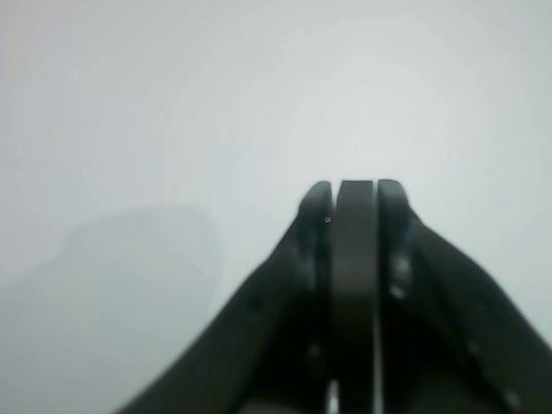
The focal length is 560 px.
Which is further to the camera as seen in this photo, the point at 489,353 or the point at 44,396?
the point at 44,396

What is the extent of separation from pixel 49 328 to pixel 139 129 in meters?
0.066

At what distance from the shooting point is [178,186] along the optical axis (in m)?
0.182

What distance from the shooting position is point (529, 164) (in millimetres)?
170

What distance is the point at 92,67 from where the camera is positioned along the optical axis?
18.5 centimetres

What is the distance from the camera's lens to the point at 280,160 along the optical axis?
179 mm

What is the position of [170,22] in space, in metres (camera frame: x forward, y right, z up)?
(0.183, -0.029, 0.055)

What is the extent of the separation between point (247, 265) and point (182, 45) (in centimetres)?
6.9

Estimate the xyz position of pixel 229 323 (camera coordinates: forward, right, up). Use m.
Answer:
(0.081, -0.006, -0.017)

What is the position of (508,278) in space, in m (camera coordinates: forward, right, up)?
(0.170, 0.076, -0.023)

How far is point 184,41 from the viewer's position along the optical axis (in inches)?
7.20

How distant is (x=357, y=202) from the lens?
10.2 centimetres

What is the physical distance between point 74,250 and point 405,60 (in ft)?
0.383

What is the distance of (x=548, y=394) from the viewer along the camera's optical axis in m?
0.059

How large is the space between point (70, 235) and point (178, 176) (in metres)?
0.037

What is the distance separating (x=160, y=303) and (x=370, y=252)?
105 millimetres

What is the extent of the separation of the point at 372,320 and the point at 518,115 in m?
0.112

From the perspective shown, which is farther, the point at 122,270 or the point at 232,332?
the point at 122,270

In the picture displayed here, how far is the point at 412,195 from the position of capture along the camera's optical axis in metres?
0.174

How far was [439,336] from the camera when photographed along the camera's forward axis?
0.246 feet
